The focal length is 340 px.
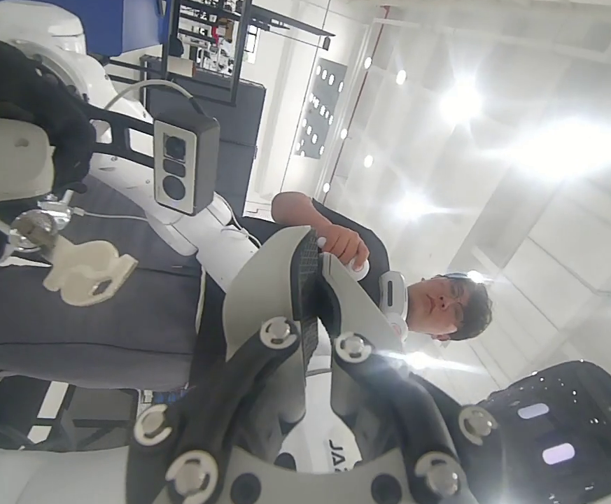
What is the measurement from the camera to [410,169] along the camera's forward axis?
20.614ft

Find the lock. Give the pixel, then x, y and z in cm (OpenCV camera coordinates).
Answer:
(40, 224), at (-10.4, -1.1, 13.2)

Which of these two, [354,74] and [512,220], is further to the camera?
[354,74]

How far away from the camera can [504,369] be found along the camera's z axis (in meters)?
4.618

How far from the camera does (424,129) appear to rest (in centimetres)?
596.9

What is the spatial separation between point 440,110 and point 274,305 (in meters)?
6.522

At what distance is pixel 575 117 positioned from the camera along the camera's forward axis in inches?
155.61

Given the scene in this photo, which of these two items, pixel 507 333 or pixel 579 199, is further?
pixel 507 333

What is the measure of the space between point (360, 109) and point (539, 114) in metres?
3.832

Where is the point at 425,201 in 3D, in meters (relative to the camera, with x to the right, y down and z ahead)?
(2.165, -0.912, 5.946)

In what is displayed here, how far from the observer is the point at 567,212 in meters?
3.962

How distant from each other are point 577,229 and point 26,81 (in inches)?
200.39

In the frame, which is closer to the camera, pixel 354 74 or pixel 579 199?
pixel 579 199

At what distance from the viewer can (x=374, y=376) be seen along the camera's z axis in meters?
0.081

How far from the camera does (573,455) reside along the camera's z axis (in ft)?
1.109

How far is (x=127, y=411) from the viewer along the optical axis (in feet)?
5.454

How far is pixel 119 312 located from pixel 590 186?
4.957 metres

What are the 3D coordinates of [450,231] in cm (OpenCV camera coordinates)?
(242.3, -34.6, 549.5)
